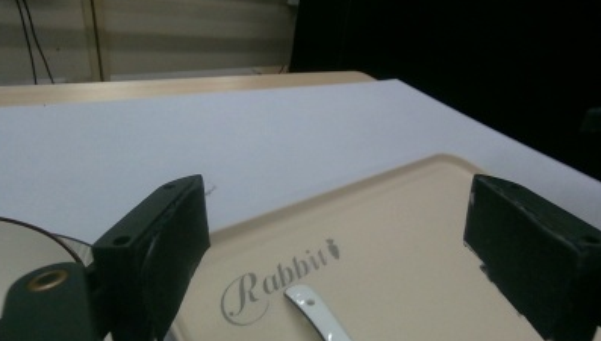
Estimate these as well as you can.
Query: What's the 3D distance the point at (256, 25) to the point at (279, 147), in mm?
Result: 1399 mm
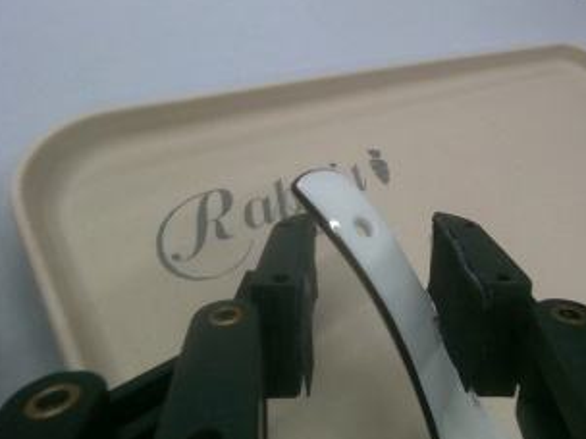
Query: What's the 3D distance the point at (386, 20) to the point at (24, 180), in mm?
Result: 233 mm
